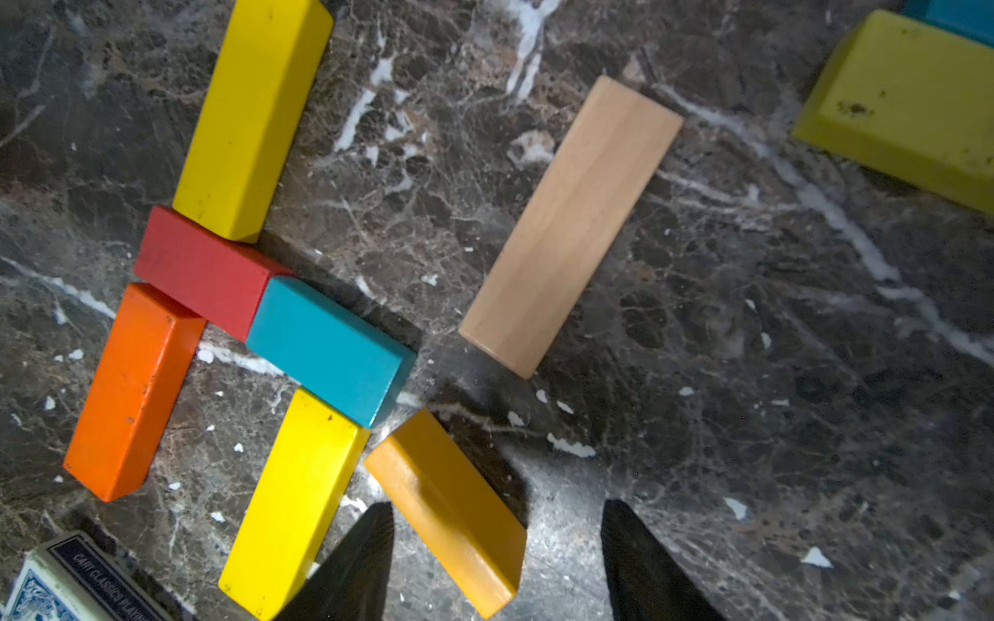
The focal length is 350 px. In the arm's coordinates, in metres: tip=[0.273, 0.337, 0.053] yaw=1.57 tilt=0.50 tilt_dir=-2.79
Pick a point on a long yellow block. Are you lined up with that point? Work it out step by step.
Long yellow block: at (467, 527)
Spot straight below the gripper: (512, 460)
Error right in the image ≈ -0.011 m
Error up in the image ≈ -0.011 m
Image right, in the arm's axes = (cos(yaw), sin(yaw)) = (cos(1.57), sin(1.57)) = (0.001, 1.000)
Image up, in the arm's axes = (-sin(yaw), cos(yaw)) = (-1.000, 0.001)
Move = error right * image right + error up * image up = -0.011 * (0.001, 1.000) + (-0.011) * (-1.000, 0.001) = (0.011, -0.011) m
Target = tip + move = (0.273, 0.337) + (0.011, -0.011) = (0.284, 0.326) m
Distance to move = sqrt(0.011^2 + (-0.011)^2) = 0.016 m
Lined up (within 0.02 m)? 0.016 < 0.02, so yes
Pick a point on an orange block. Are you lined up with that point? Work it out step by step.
Orange block: at (157, 330)
Spot straight below the gripper: (512, 460)
Error right in the image ≈ -0.147 m
Error up in the image ≈ 0.045 m
Image right, in the arm's axes = (cos(yaw), sin(yaw)) = (cos(1.57), sin(1.57)) = (0.001, 1.000)
Image up, in the arm's axes = (-sin(yaw), cos(yaw)) = (-1.000, 0.001)
Move = error right * image right + error up * image up = -0.147 * (0.001, 1.000) + 0.045 * (-1.000, 0.001) = (-0.045, -0.147) m
Target = tip + move = (0.273, 0.337) + (-0.045, -0.147) = (0.228, 0.190) m
Distance to move = sqrt((-0.045)^2 + (-0.147)^2) = 0.154 m
Lined up (within 0.02 m)? 0.154 >= 0.02, so no
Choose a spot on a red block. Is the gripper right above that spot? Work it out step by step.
Red block: at (212, 272)
Spot straight below the gripper: (512, 460)
Error right in the image ≈ -0.117 m
Error up in the image ≈ 0.066 m
Image right, in the arm's axes = (cos(yaw), sin(yaw)) = (cos(1.57), sin(1.57)) = (0.001, 1.000)
Image up, in the arm's axes = (-sin(yaw), cos(yaw)) = (-1.000, 0.001)
Move = error right * image right + error up * image up = -0.117 * (0.001, 1.000) + 0.066 * (-1.000, 0.001) = (-0.066, -0.117) m
Target = tip + move = (0.273, 0.337) + (-0.066, -0.117) = (0.207, 0.220) m
Distance to move = sqrt((-0.066)^2 + (-0.117)^2) = 0.134 m
Lined up (within 0.02 m)? 0.134 >= 0.02, so no
